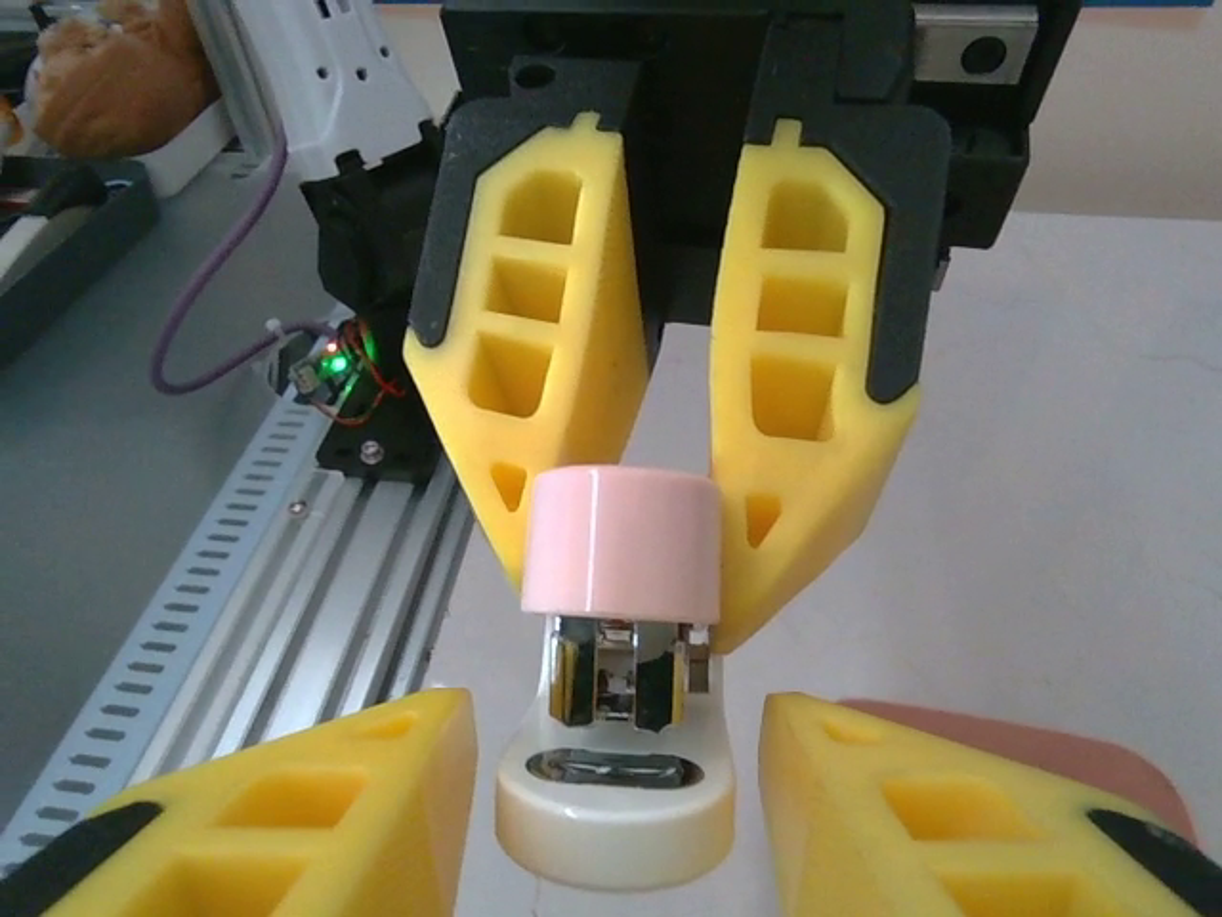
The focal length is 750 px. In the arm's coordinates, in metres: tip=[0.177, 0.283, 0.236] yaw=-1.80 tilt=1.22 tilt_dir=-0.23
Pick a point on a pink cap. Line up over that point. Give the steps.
Pink cap: pixel (621, 539)
Spot straight below the gripper: (618, 727)
Error right in the image ≈ 0.002 m
Error up in the image ≈ 0.007 m
Image right, in the arm's axes = (cos(yaw), sin(yaw)) = (cos(-1.80), sin(-1.80)) = (-0.227, -0.974)
Image up, in the arm's axes = (-sin(yaw), cos(yaw)) = (0.974, -0.227)
Move = error right × image right + error up × image up = 0.002 × (-0.227, -0.974) + 0.007 × (0.974, -0.227) = (0.006, -0.004) m
Target = tip + move = (0.177, 0.283) + (0.006, -0.004) = (0.183, 0.279) m
Length of the move = √(0.006² + (-0.004)²) = 0.007 m
Already lined up (within 0.02 m)? 0.007 < 0.02, so yes
